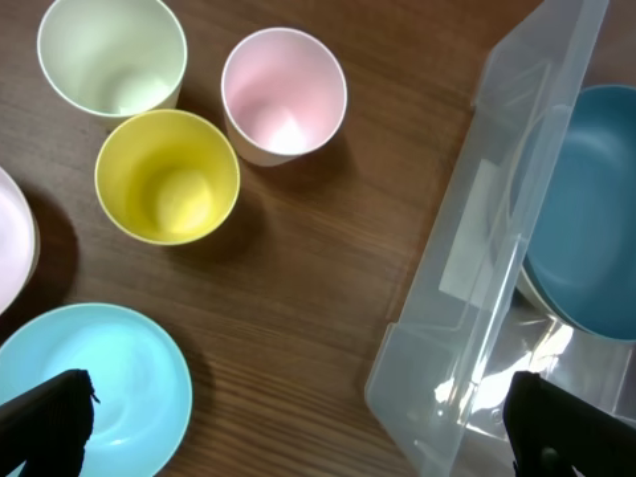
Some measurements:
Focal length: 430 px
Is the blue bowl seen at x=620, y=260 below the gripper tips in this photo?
no
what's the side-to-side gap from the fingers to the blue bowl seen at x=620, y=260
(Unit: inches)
right by 11.1
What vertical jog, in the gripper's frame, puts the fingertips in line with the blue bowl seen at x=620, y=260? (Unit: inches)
down by 4.4
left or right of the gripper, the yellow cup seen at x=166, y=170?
left
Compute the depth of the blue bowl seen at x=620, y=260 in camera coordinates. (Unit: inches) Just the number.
14.9
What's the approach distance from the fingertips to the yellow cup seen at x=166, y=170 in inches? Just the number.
9.1
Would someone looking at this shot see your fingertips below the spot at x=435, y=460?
no
